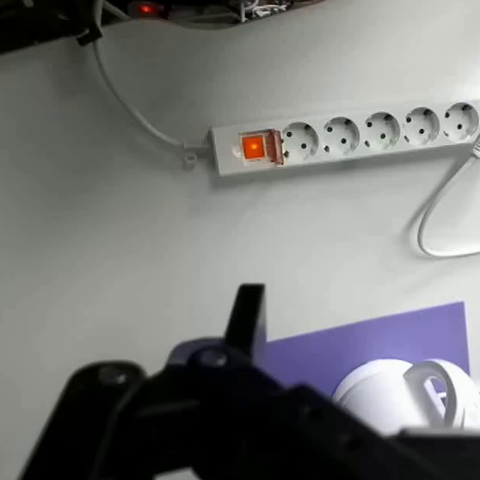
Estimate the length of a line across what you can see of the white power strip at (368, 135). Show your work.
Physical span ≈ 4.8 cm
Edges: (365, 109), (371, 156)
Apparent span = √((371 - 365)² + (156 - 109)²) = 47 px
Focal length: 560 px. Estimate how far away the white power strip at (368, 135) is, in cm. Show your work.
Depth = focal length · physical span / apparent span = 560 · 4.8 / 47 = 57.2 cm
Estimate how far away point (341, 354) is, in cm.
68.0
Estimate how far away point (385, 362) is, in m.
0.684
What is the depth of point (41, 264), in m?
0.593
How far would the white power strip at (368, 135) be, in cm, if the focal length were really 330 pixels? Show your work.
Depth = focal length · physical span / apparent span = 330 · 4.8 / 47 = 33.7 cm
